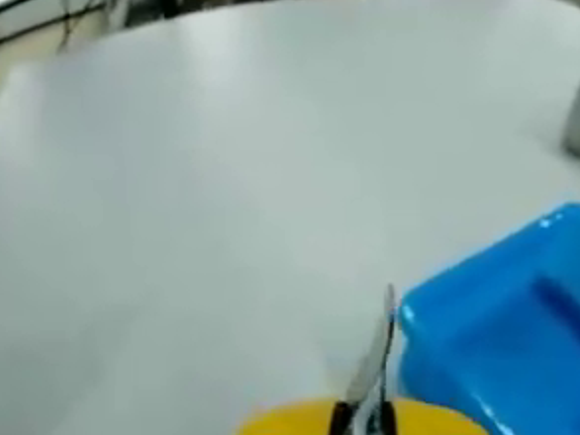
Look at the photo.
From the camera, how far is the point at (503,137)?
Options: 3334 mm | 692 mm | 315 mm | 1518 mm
315 mm
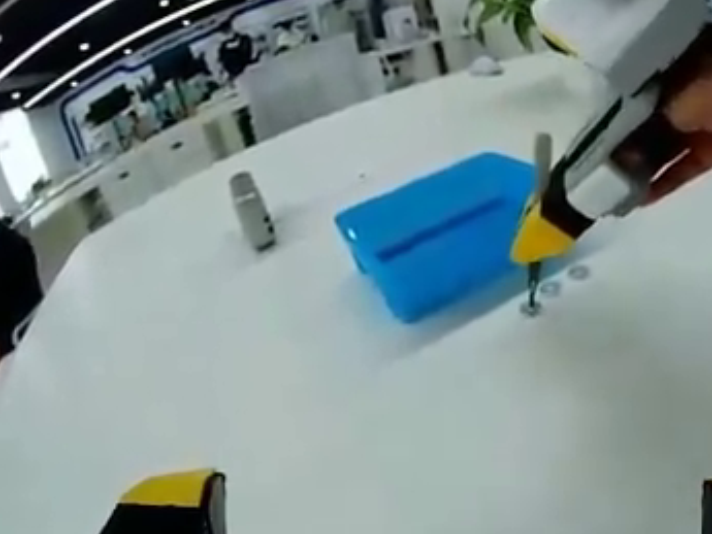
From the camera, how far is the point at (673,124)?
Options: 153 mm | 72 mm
153 mm
